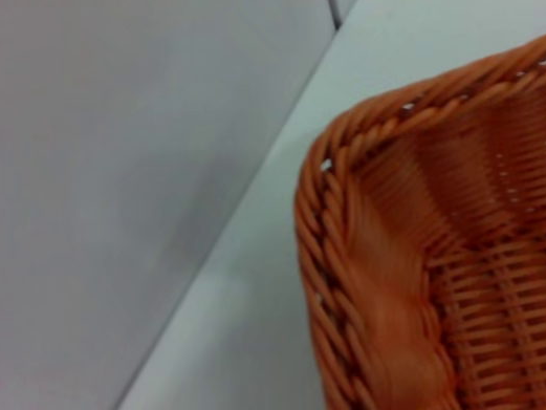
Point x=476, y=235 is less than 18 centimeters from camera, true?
No.
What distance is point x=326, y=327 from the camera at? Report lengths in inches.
7.1 inches.
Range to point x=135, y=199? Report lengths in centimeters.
21.5 centimeters.
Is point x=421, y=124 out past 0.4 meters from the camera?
No.
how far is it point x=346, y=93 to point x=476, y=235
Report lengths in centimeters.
9.0 centimeters.
